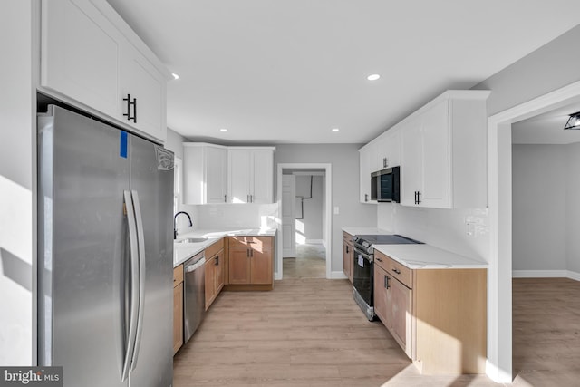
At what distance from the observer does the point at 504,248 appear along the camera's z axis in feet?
6.98

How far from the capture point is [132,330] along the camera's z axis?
126cm

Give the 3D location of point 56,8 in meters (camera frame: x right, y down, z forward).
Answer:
(-0.89, -0.70, 0.98)

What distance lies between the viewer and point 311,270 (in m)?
5.38

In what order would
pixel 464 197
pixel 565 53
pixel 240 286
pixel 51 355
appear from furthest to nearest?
pixel 240 286 > pixel 464 197 > pixel 565 53 > pixel 51 355

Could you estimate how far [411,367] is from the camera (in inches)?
90.0

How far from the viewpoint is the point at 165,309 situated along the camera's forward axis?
174 centimetres

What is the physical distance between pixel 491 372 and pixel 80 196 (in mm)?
3117

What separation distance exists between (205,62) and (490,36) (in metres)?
1.91

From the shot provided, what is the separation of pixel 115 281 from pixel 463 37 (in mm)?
2388

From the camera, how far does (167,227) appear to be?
5.69ft

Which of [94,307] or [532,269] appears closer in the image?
[94,307]

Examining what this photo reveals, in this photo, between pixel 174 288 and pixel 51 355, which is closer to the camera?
pixel 51 355

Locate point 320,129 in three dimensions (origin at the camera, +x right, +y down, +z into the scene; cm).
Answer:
(45, -95, 381)

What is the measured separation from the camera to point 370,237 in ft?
12.0

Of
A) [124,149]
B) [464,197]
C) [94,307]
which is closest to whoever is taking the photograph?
[94,307]

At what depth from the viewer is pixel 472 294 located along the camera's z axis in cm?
221

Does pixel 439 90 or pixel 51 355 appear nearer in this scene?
pixel 51 355

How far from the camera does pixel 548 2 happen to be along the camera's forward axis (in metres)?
1.33

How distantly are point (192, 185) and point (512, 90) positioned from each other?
4007 mm

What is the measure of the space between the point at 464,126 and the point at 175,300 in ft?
9.71

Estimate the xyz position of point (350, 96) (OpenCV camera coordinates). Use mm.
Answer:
(599, -964, 2570)

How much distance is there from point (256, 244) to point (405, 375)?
2571 mm
